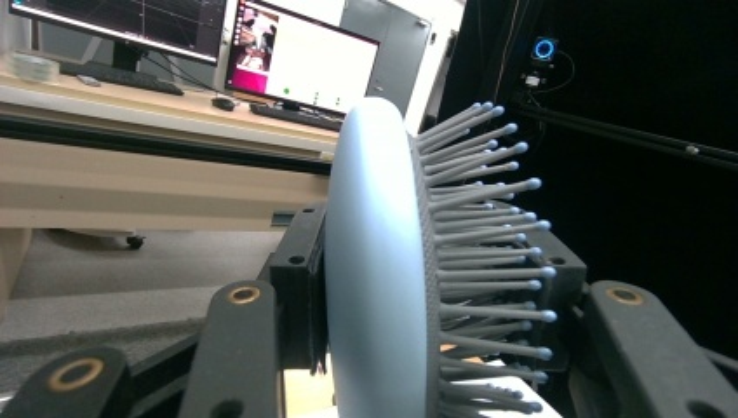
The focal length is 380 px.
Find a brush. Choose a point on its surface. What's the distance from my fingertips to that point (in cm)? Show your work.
Where the fingertips would meet: pixel (404, 230), depth ≈ 11.2 cm
Brush: pixel (418, 270), depth ≈ 7.1 cm
Forward = object depth − fingertip depth = 7.1 − 11.2 = -4.1 cm
Right of the fingertips ≈ -0.1 cm
Down from the fingertips ≈ 0.5 cm
Total distance = √(forward² + right² + down²) = √((-4.1)² + (-0.1)² + 0.5²) = 4.1 cm
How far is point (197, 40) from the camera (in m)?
1.396
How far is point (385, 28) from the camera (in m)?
4.612
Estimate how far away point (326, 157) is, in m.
1.398
